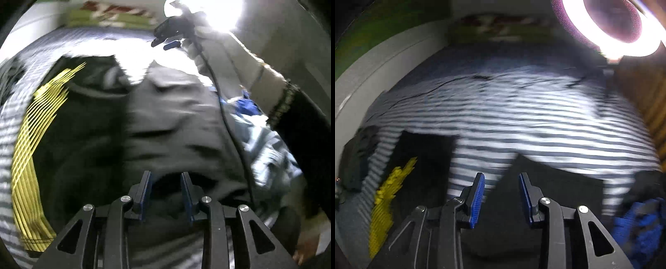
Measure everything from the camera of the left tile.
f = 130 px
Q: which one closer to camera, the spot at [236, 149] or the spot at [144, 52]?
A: the spot at [236, 149]
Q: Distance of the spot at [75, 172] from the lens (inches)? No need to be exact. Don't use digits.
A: six inches
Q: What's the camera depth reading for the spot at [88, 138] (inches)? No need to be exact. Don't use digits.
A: seven inches
